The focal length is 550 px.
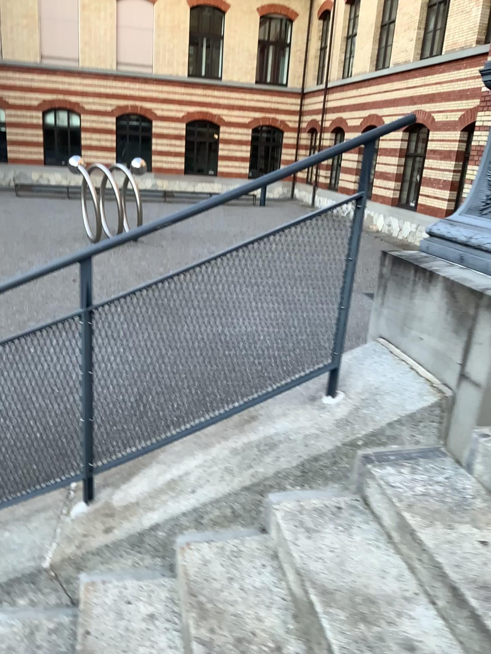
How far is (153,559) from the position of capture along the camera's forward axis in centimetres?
188

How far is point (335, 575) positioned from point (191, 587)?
0.46 metres

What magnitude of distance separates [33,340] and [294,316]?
94 cm

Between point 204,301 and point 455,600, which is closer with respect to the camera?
point 455,600

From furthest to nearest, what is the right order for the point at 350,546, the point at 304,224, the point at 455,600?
the point at 304,224 → the point at 350,546 → the point at 455,600

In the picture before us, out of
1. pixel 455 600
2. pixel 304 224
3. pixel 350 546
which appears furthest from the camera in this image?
pixel 304 224

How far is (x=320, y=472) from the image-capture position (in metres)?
1.92

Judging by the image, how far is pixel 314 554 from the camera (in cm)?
165

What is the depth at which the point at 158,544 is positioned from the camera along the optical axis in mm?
1876

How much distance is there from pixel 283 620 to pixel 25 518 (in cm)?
115

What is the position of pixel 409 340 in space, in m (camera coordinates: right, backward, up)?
(0.68, -2.25, -0.08)

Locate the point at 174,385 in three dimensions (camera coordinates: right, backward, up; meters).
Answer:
(-0.26, -2.02, -0.24)

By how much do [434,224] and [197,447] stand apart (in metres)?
1.36

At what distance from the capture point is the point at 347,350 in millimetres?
2398

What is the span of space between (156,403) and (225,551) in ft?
1.87

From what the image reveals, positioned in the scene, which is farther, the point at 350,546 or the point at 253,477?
the point at 253,477

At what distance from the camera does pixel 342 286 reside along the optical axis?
2035mm

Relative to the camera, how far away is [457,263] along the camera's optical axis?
2.07 m

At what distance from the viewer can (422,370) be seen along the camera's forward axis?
6.98ft

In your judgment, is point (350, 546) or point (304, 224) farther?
point (304, 224)

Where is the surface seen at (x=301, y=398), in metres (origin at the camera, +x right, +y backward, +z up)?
(0.24, -2.30, -0.33)

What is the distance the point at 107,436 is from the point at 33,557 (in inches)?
20.1

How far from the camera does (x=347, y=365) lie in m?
2.29
